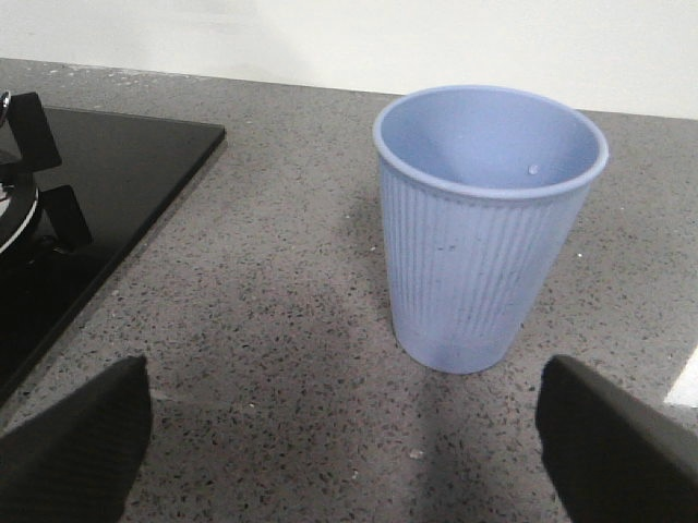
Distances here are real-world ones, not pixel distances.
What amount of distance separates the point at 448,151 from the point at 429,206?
0.062 meters

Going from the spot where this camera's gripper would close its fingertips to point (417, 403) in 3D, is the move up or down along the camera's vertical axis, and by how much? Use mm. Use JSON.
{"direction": "down", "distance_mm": 35}

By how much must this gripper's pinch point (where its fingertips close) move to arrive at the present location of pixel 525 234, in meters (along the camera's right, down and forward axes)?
(0.054, -0.036, 0.056)

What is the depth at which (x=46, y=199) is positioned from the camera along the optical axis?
0.336m

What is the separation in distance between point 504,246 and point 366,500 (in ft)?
0.349

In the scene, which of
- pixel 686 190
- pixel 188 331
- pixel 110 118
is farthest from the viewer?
pixel 110 118

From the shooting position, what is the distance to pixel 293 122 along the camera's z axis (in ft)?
1.422

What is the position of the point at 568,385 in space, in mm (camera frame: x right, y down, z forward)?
(40, 24, 97)

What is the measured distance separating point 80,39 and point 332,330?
41.0 cm

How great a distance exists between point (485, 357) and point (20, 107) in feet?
0.964

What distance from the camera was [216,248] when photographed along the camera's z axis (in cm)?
31.1

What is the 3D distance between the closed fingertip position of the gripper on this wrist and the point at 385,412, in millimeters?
119

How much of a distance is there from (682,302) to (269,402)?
0.708ft

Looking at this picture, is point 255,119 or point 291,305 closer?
point 291,305

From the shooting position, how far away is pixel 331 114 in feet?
1.454

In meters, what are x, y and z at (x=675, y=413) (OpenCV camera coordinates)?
(0.140, 0.070, 0.229)

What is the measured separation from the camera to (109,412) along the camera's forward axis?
86mm

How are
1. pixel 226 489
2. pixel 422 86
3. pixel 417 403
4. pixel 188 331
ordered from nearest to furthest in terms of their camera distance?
pixel 226 489
pixel 417 403
pixel 188 331
pixel 422 86

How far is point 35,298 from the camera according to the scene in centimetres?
27.1

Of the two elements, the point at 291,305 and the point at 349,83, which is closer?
the point at 291,305

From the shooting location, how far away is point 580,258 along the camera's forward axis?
0.306 m

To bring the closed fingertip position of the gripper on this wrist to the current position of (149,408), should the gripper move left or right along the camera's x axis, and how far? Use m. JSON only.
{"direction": "left", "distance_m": 0.039}

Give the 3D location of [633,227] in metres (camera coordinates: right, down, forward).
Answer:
(0.175, -0.013, 0.330)

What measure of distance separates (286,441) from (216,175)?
21.2cm

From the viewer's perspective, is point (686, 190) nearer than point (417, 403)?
No

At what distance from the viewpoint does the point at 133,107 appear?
0.450 meters

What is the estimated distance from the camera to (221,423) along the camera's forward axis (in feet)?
0.735
